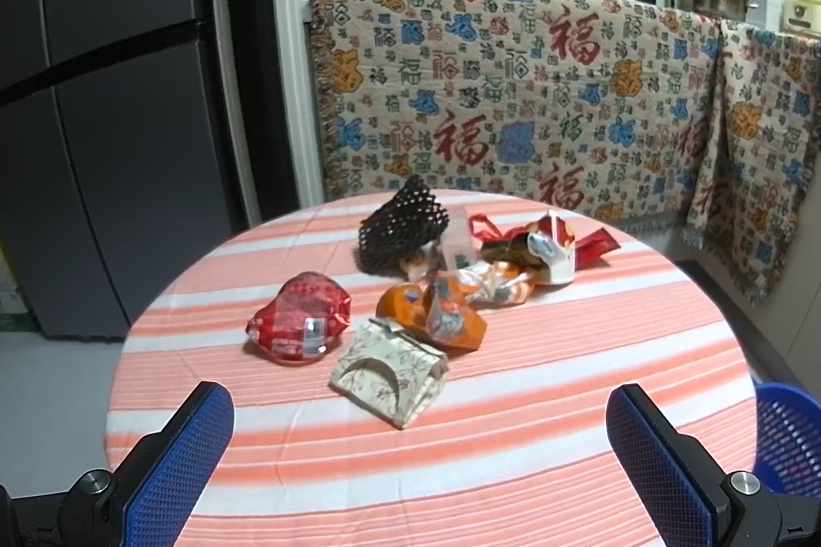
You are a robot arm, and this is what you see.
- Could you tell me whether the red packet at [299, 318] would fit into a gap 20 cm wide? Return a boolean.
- true
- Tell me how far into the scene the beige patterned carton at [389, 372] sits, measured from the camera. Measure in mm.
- ~361 mm
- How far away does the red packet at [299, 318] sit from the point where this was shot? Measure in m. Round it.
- ~0.41 m
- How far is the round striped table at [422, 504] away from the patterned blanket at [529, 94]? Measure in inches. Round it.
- ~33 in
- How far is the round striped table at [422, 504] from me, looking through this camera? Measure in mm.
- ~281 mm
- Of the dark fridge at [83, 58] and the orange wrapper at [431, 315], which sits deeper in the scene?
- the dark fridge
